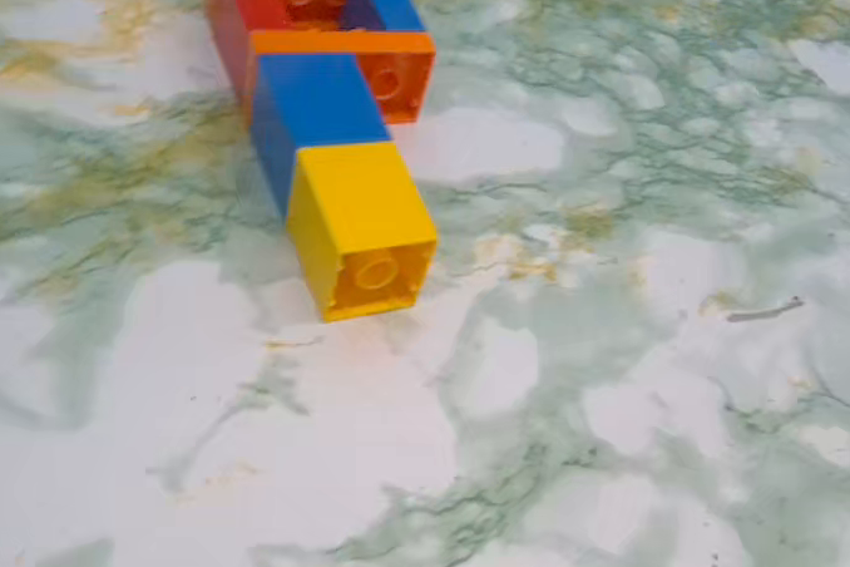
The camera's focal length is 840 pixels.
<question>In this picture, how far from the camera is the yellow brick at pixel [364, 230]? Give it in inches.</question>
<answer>About 10 in</answer>
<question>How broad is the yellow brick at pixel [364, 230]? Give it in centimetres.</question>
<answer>About 4 cm</answer>
